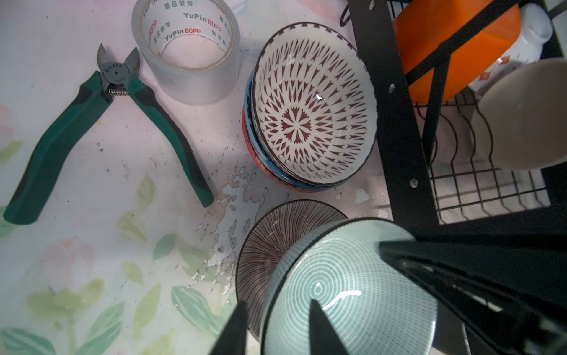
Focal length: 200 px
sideways + vertical offset from gripper axis to the patterned bowl at (314, 101)
(Unit: cm)
Answer: The offset is 4.1 centimetres to the right and 7.6 centimetres up.
How far across, left or right, is the tape roll at (164, 20) from the jaws? (Unit: cm)
Answer: Approximately 11.1 centimetres to the left.
How far to go forward till I'm level with the patterned bowl at (314, 101)? (Unit: cm)
Answer: 15.4 centimetres forward.
